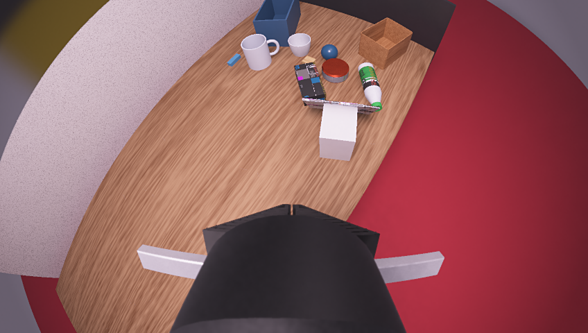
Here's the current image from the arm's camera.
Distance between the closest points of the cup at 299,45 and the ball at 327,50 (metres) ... 0.04
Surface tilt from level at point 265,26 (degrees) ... 90
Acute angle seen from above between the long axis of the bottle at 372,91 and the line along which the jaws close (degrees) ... 87
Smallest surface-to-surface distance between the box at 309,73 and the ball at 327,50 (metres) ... 0.05
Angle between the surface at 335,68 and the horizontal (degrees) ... 0
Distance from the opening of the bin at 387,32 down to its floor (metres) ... 0.09
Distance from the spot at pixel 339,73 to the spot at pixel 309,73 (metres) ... 0.09
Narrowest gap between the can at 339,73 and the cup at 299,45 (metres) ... 0.08
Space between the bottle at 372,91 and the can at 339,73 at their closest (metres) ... 0.03
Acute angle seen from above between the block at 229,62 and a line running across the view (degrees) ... 56
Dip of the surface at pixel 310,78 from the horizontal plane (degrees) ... 0
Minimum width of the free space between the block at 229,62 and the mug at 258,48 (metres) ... 0.04
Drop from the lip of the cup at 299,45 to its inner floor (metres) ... 0.05
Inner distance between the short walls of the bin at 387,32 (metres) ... 0.16
